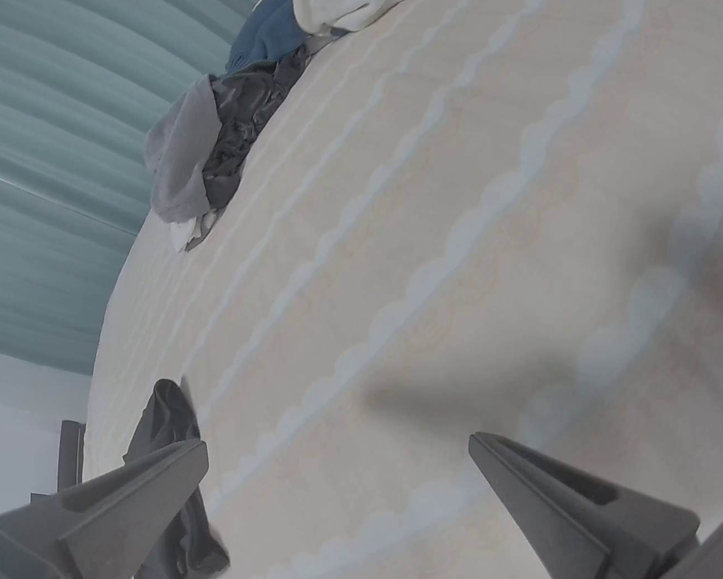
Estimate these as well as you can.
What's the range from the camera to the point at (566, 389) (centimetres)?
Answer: 8.5
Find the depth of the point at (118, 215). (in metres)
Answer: 1.298
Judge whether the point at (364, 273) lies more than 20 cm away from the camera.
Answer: no
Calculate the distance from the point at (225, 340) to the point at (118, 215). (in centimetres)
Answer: 172.5
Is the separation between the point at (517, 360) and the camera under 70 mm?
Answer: no
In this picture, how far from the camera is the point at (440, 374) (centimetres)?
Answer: 11.5
